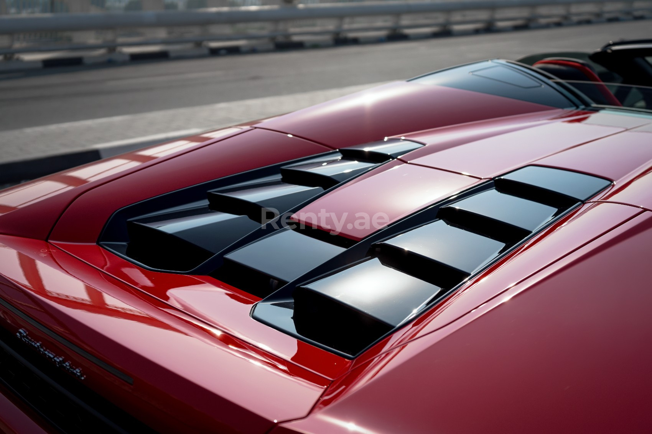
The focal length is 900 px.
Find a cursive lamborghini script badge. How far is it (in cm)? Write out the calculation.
Pixel: (50, 355)
Opposite edges: (17, 331), (84, 378)
Apparent size = √((84 − 17)² + (378 − 331)²) = 82 px
Physical size ≈ 17.0 cm
Distance from the camera = focal length × physical size / apparent size = 900 × 17.0 / 82 = 186.6 cm
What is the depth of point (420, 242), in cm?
207.8
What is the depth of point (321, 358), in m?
1.82
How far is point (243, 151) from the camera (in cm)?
282.4
